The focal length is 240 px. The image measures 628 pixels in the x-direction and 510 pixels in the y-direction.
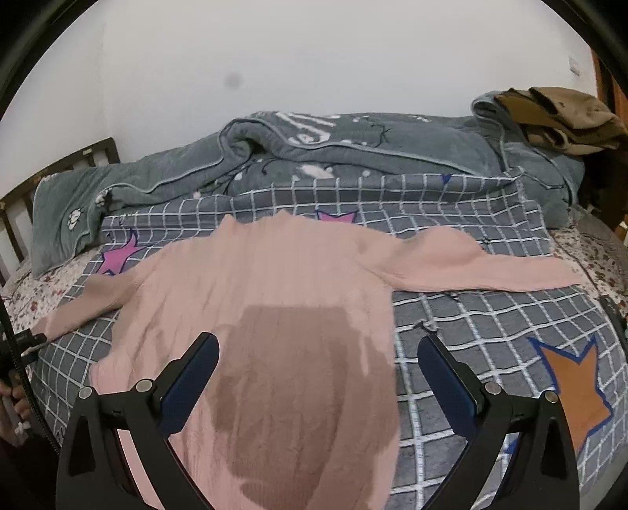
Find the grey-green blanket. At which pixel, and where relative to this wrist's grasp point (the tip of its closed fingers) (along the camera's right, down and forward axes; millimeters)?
(353, 153), offset (70, -269, 324)

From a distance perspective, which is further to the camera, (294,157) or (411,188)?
(294,157)

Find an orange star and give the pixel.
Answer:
[568, 388]

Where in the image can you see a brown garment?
(561,114)

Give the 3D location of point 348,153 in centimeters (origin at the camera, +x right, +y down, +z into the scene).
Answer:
(6.1, -23.4, 45.5)

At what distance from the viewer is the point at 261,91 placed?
67.1 cm

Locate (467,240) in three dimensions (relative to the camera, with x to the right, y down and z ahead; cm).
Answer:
(20.1, -3.6, 28.3)

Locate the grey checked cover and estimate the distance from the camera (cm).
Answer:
[471,314], 22.1 cm

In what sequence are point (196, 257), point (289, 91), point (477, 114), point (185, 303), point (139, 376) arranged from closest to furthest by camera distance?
point (139, 376) < point (185, 303) < point (196, 257) < point (477, 114) < point (289, 91)

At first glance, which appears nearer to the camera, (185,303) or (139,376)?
(139,376)

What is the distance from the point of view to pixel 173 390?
0.063 meters

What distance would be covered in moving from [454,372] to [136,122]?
1298 mm

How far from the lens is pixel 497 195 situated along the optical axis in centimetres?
40.5

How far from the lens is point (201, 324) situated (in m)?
0.244

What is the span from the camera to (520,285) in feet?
0.813

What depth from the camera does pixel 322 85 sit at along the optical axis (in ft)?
2.119

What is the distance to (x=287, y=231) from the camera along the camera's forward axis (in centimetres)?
39.7

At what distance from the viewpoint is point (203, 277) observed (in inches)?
12.30

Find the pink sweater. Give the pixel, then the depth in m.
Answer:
(274,297), 0.274 m

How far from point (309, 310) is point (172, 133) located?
99.9 cm

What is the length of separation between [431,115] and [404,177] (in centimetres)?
48.6

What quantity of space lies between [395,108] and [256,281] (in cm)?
74.0
